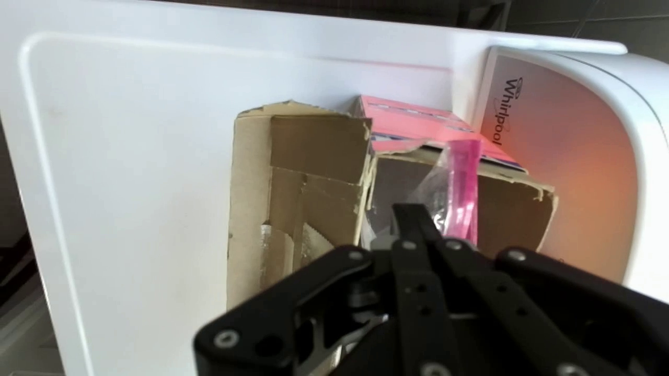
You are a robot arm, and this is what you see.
Give the depth of point x=457, y=85 relative to the camera. Answer in cm. Roughly is fine.

39cm.

Looking at this photo, what's the depth of the control panel seen at x=560, y=167? Answer in cm. Roughly is fine.

32cm.

Is the camera more than 90cm away from point x=168, y=39? Reply YES or NO.

NO.

